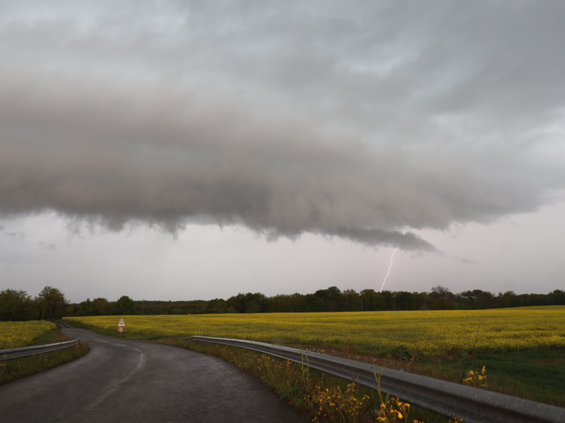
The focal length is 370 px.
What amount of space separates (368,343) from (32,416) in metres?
16.5

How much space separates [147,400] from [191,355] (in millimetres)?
9406

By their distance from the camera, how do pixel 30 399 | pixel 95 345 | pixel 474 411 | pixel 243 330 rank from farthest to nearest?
pixel 243 330
pixel 95 345
pixel 30 399
pixel 474 411

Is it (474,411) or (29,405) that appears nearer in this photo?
(474,411)

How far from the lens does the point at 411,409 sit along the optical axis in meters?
4.83

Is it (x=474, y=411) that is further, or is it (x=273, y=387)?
(x=273, y=387)

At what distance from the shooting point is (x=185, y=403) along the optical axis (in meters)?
6.92

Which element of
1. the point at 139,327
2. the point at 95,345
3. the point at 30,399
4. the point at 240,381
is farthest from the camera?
the point at 139,327

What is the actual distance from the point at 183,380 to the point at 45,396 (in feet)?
9.95

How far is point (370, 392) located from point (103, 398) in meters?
5.22

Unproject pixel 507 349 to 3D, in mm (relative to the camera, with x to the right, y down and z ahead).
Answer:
(11081, 6844, 18306)

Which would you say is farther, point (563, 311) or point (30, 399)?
point (563, 311)

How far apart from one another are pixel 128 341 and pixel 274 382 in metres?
24.4

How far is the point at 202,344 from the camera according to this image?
20.1 meters

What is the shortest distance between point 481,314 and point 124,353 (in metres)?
46.1

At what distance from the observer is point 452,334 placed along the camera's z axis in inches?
908

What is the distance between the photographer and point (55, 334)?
36112mm

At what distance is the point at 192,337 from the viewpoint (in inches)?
913

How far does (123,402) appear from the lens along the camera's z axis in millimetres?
7093

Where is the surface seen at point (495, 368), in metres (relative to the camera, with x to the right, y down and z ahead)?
(7.55, 5.60, 13.19)

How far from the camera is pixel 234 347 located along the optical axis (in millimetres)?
16341

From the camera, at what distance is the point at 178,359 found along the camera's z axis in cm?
1453

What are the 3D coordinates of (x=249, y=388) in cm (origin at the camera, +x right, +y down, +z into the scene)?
(-75, 401, 844)
